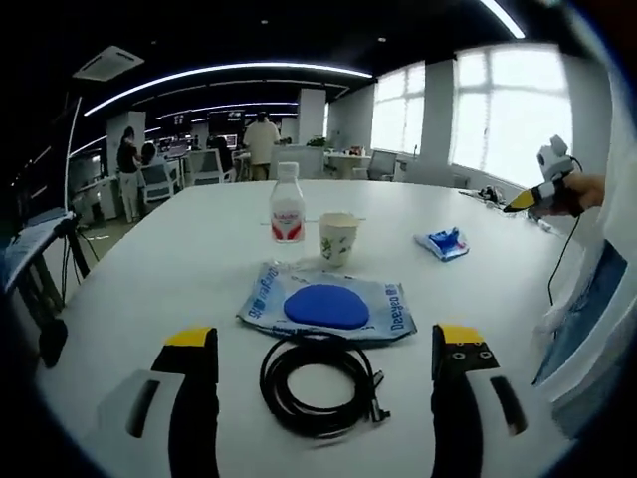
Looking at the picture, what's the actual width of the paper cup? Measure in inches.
Roughly 2.2 inches.
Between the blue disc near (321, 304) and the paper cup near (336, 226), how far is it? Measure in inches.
~4.9 inches
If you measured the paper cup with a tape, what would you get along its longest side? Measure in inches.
I'd put the paper cup at 3.7 inches.
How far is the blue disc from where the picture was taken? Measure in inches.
The blue disc sits about 10.5 inches away.
